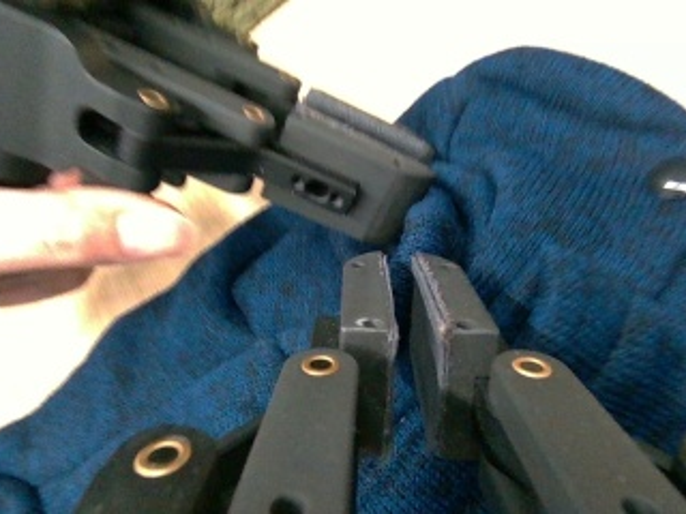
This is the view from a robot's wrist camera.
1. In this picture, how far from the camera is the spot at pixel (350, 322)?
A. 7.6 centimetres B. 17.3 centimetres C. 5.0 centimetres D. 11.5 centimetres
A. 7.6 centimetres
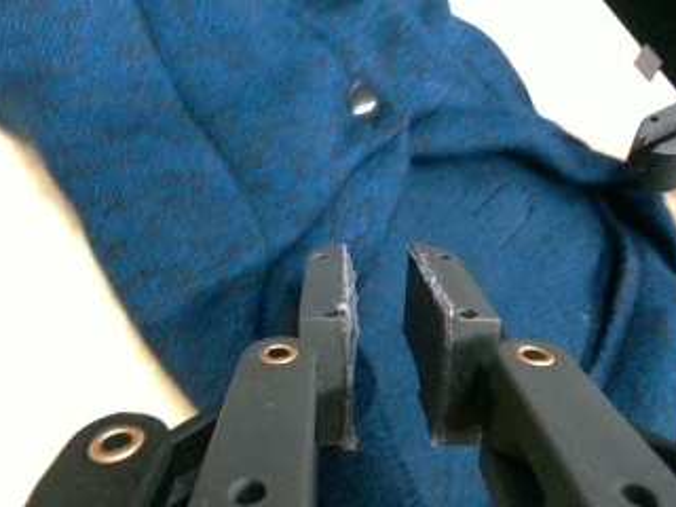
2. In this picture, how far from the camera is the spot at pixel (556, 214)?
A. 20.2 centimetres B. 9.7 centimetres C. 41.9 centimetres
A. 20.2 centimetres
